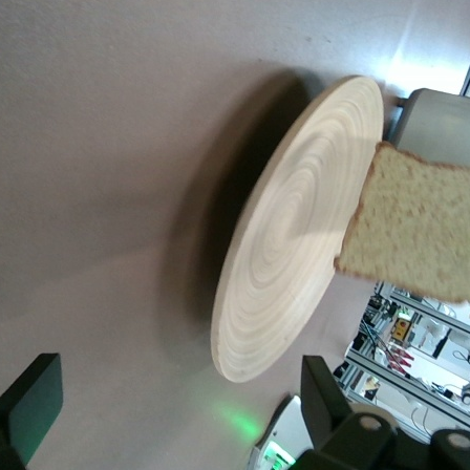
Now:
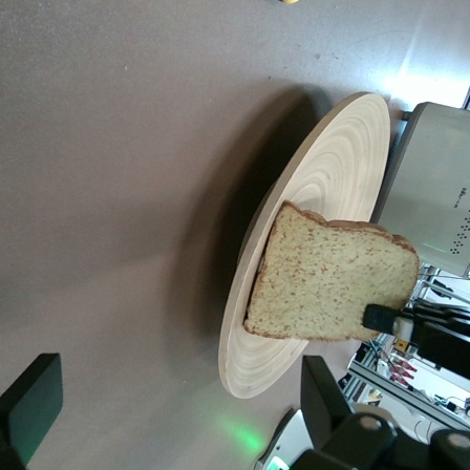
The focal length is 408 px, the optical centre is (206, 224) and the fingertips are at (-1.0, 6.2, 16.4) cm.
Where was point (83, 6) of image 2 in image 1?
out of view
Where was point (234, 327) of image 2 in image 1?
[226, 311]
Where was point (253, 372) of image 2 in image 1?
[247, 357]
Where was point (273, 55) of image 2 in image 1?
[263, 37]
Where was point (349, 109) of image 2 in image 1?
[341, 92]
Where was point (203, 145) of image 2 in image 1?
[192, 127]
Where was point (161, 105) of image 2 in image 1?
[148, 86]
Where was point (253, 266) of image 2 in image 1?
[244, 249]
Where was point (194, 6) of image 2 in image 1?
out of view
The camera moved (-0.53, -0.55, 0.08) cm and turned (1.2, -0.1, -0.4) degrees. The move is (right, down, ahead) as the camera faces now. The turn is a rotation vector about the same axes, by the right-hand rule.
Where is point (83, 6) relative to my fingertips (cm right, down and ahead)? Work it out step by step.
In image 1: out of view, so can't triangulate
Depth by eye ≈ 15.2 cm
Right of the camera = (x − centre x) × depth / focal length = (83 − 206) × 15.2 / 408 = -4.6 cm
Down from the camera = (y − centre y) × depth / focal length = (6 − 224) × 15.2 / 408 = -8.1 cm
Offset = (right, down, depth) − fingertips = (-4.6, -8.1, 15.2) − (-1.0, 6.2, 16.4) = (-3.6, -14.3, -1.2) cm
Would the fingertips close on that exact spot? no
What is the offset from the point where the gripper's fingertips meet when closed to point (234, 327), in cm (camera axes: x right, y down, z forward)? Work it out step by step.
In image 1: (226, 311)
Lens distortion: small
With the camera's turn undone = (226, 311) rotated by (-1.2, 0.1, 0.4) degrees = (226, 320)
Shift in x = 226 − 234 = -8 px, too small to triangulate
Depth by eye ≈ 32.3 cm
Right of the camera = (x − centre x) × depth / focal length = (234 − 206) × 32.3 / 408 = 2.2 cm
Down from the camera = (y − centre y) × depth / focal length = (327 − 224) × 32.3 / 408 = 8.2 cm
Offset = (right, down, depth) − fingertips = (2.2, 8.2, 32.3) − (-1.0, 6.2, 16.4) = (3.2, 2.0, 15.9) cm
Would the fingertips close on that exact spot? no
